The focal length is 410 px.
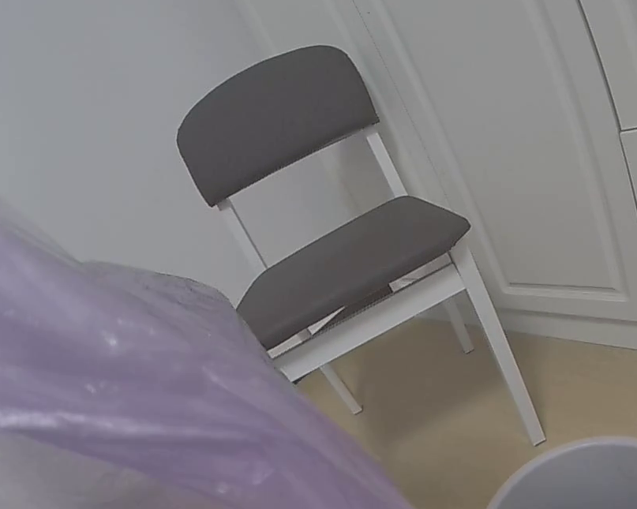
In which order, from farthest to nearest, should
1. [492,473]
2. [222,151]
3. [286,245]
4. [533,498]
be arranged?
[286,245]
[222,151]
[492,473]
[533,498]

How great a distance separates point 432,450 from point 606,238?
526 millimetres

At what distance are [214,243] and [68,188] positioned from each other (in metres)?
0.432

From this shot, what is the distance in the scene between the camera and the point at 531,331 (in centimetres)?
85.2

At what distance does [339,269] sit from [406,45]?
0.446 metres

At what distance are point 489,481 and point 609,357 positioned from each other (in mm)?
360

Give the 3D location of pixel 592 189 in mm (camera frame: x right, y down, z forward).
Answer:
(427, -118, 558)

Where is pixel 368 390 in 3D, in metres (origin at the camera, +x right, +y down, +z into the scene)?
(0.126, 0.361, 1.052)

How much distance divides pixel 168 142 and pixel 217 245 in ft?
1.060

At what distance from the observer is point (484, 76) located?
0.620 m

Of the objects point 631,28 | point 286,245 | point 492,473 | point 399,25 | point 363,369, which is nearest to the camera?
point 631,28

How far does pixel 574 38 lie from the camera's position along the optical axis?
464mm

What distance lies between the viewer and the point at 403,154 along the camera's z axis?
2.890 ft

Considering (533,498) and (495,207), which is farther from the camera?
(495,207)

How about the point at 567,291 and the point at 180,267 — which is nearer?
the point at 567,291

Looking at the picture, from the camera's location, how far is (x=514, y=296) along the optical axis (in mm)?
837

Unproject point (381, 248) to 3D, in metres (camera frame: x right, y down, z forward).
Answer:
(0.087, -0.009, 0.565)

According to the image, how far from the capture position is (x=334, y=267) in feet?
1.967

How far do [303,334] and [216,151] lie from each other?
0.455 m

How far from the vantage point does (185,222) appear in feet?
3.931

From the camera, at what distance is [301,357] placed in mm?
537

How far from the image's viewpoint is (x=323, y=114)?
80.3cm

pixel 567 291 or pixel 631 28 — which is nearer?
pixel 631 28
